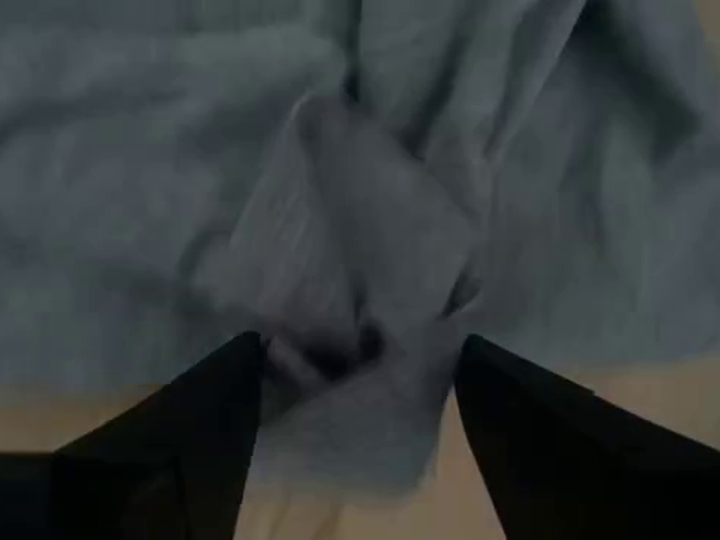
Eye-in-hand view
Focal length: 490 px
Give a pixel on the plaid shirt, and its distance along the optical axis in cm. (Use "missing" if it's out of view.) missing
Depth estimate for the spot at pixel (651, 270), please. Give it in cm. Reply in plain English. Depth: 15.0 centimetres.
